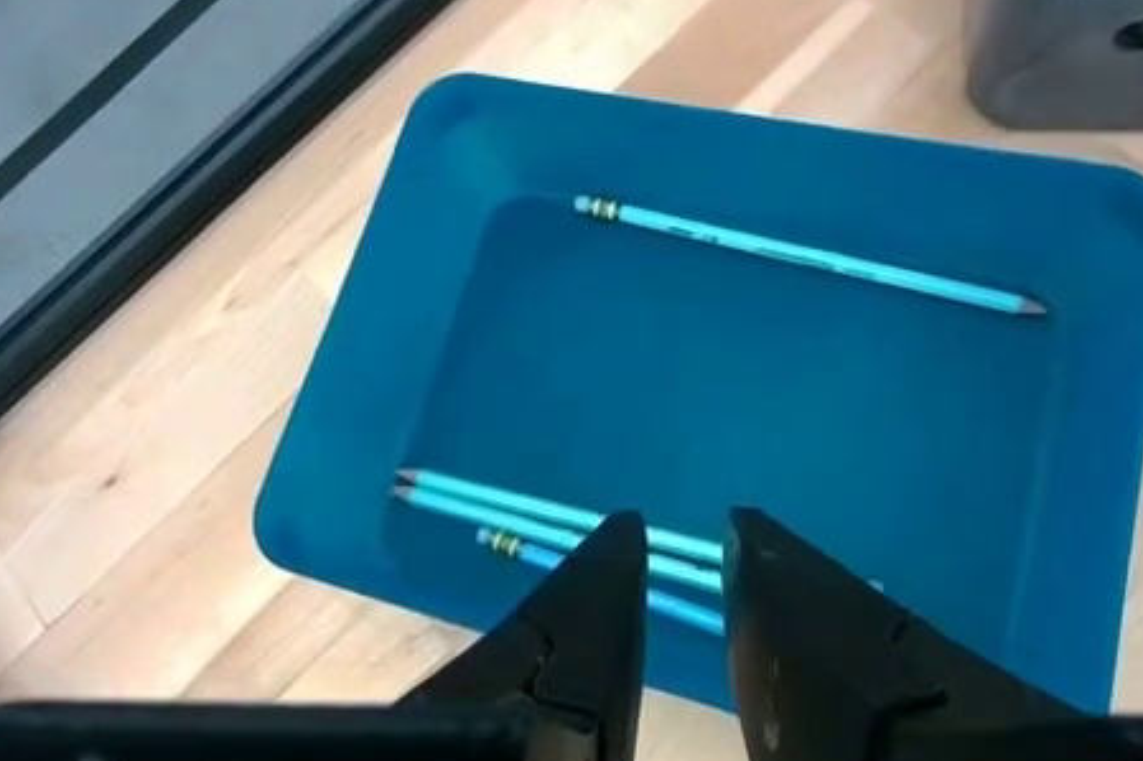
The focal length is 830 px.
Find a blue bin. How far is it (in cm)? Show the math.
Location: (1108, 454)
Edges: (316, 351), (1142, 469)
Size in pixels = sqrt((1142 - 316)**2 + (469 - 351)**2) = 834 px
Physical size ~ 25.7 cm
Distance = focal length * physical size / size in pixels = 830 * 25.7 / 834 = 25.6 cm
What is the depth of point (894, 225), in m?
0.303
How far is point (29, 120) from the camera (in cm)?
161.8
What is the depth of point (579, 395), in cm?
33.0
